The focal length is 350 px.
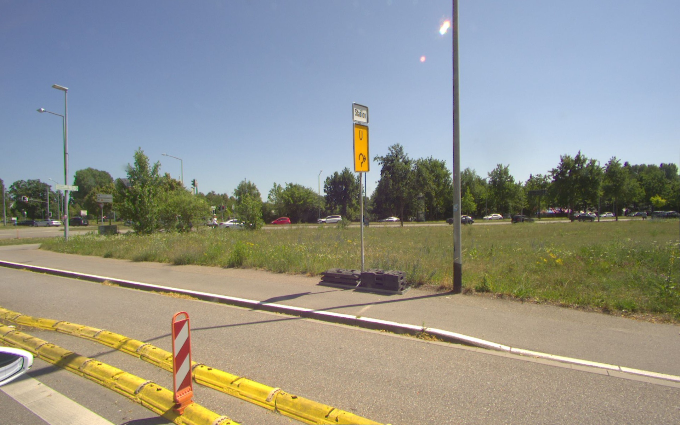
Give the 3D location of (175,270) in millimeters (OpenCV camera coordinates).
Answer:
(-4621, 1375, 9729)

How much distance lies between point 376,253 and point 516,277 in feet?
17.4

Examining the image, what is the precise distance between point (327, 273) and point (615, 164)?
2690 inches

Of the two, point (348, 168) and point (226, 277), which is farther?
point (348, 168)

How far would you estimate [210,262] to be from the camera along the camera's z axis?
10.3 m

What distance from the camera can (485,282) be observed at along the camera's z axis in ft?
21.3

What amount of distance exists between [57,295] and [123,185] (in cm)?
1960

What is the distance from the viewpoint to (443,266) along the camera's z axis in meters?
9.13

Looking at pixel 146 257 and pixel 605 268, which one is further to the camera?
pixel 146 257

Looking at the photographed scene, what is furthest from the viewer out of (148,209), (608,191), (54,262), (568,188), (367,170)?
(608,191)

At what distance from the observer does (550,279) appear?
23.1ft

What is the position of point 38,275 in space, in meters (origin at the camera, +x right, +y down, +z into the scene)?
(-8.72, 1.55, 10.03)

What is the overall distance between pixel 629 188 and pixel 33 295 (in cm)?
7059

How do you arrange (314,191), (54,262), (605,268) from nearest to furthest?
(605,268) < (54,262) < (314,191)

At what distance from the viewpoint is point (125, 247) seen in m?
13.9

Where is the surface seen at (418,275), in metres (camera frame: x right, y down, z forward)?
(1.58, 1.10, 7.05)

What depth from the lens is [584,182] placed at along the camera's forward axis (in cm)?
5203

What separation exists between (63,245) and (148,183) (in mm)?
9253

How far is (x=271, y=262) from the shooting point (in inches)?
379

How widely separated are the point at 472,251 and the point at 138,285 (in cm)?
930

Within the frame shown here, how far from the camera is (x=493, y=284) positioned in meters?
6.78

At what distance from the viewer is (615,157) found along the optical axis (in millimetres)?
56901

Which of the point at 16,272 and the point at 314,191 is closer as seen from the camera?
the point at 16,272
